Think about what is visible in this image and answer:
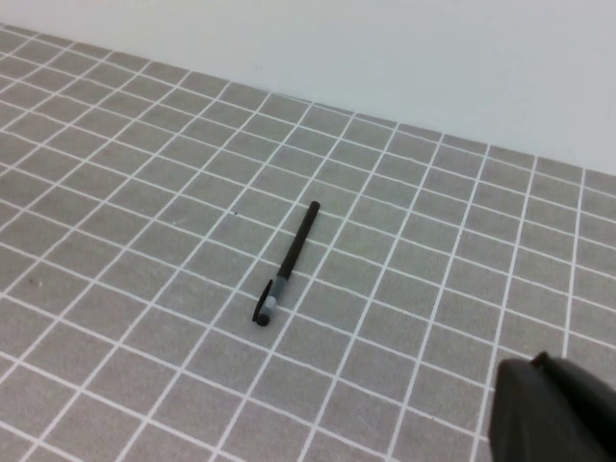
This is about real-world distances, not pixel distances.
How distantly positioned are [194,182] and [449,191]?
23.8 centimetres

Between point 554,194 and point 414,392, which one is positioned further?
point 554,194

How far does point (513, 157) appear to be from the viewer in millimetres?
597

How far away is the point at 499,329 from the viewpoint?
43.9 cm

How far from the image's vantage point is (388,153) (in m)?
0.586

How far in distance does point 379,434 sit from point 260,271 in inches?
6.13

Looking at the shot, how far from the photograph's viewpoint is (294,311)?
17.09 inches

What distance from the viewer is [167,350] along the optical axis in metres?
0.399

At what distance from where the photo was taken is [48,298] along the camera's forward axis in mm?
421

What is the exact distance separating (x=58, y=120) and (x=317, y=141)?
253 mm

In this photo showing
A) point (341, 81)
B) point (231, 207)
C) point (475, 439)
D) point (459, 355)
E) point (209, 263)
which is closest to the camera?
point (475, 439)

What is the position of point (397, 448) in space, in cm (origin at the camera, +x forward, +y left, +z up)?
(36.6, -5.7, -12.7)

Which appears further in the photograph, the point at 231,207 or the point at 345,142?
the point at 345,142

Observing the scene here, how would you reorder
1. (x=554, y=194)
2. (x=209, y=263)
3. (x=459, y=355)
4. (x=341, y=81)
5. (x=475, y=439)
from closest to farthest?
(x=475, y=439), (x=459, y=355), (x=209, y=263), (x=554, y=194), (x=341, y=81)

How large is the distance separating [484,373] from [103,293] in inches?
10.98

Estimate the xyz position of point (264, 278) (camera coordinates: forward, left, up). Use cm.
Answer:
(45.4, 3.3, -2.7)

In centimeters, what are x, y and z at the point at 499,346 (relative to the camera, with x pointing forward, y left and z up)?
(42.8, -14.1, -7.5)

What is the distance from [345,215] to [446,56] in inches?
7.33

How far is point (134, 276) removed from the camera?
1.452ft

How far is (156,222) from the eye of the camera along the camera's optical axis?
487 mm

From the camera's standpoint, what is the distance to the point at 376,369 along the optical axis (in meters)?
0.405

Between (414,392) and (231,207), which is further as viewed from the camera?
(231,207)

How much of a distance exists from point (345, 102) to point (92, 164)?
0.266 meters
